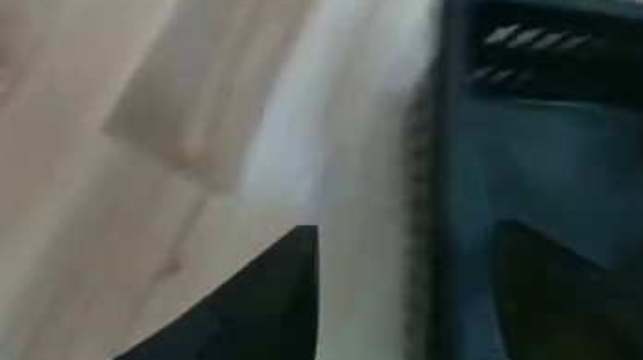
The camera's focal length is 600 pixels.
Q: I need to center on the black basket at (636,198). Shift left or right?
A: Right.
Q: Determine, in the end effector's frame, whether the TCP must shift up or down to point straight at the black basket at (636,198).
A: Down.
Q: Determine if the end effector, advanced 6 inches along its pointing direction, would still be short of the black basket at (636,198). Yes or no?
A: No.
